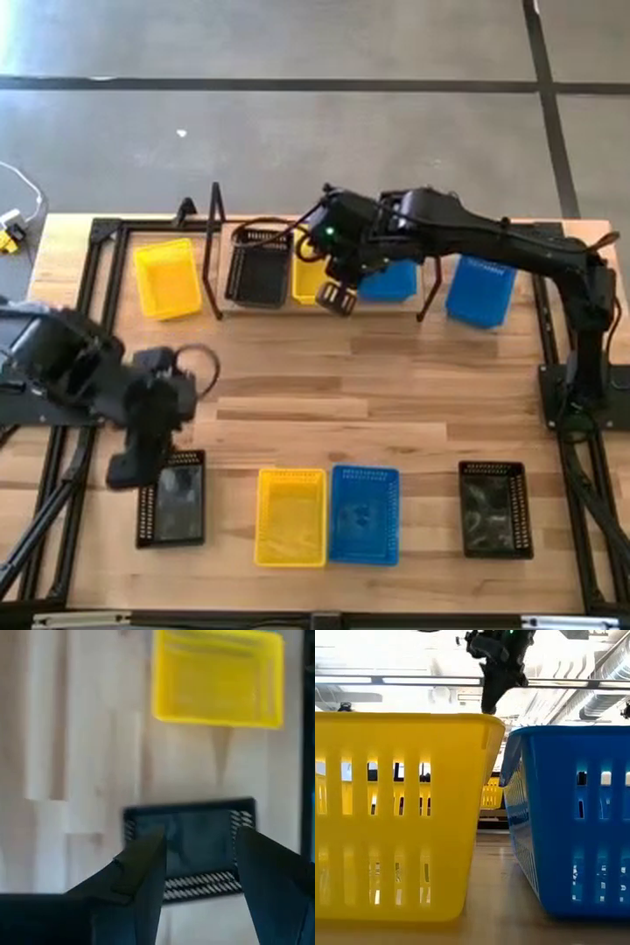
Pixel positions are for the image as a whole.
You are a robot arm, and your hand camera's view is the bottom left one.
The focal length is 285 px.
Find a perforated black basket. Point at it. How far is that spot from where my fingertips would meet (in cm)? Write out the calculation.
Where the fingertips would meet: at (206, 839), depth ~ 11.0 cm
Perforated black basket: at (190, 848), depth ~ 36.9 cm
Forward = object depth - fingertip depth = 36.9 - 11.0 = 25.9 cm
Right of the fingertips ~ 0.2 cm
Down from the fingertips ~ 5.6 cm
Distance = sqrt(forward**2 + right**2 + down**2) = sqrt(25.9**2 + 0.2**2 + 5.6**2) = 26.5 cm
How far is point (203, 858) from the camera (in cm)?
37.2
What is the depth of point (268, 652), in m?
0.35
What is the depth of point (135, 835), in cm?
35.5
